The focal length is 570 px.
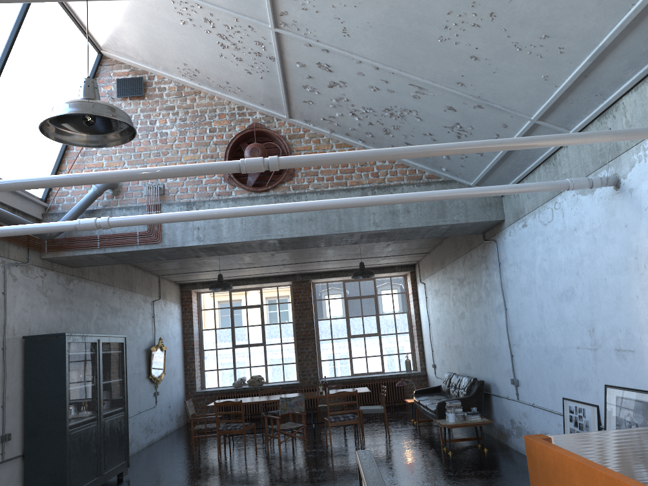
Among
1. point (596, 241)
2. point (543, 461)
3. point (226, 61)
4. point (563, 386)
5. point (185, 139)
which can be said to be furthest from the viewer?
point (185, 139)

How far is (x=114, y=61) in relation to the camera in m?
8.96

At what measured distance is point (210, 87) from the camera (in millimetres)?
8656

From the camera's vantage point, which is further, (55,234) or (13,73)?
(55,234)

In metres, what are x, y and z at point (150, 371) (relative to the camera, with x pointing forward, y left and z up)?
(13.03, 3.96, -2.92)

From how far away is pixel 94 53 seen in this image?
8799mm

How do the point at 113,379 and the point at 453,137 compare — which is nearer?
the point at 453,137

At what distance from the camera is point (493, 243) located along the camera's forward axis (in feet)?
29.7

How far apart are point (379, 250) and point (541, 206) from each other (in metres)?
6.53

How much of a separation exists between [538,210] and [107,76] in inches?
263

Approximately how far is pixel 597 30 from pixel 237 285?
43.7 ft

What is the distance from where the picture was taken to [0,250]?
288 inches

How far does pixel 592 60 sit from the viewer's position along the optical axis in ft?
15.4

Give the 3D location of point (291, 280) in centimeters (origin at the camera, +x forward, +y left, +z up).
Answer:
(1655, 94, -108)

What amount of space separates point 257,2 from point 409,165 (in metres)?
3.64

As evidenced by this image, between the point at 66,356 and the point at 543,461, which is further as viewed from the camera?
the point at 66,356

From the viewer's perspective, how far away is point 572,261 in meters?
6.29

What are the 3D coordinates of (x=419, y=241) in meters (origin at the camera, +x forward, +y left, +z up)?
(12.68, -2.12, 0.03)

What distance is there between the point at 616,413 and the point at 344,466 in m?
4.40

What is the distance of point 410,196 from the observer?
5.18 m

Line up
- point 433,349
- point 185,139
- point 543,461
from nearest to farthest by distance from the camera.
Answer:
1. point 543,461
2. point 185,139
3. point 433,349

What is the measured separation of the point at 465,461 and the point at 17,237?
275 inches

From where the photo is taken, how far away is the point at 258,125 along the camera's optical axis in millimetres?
8732
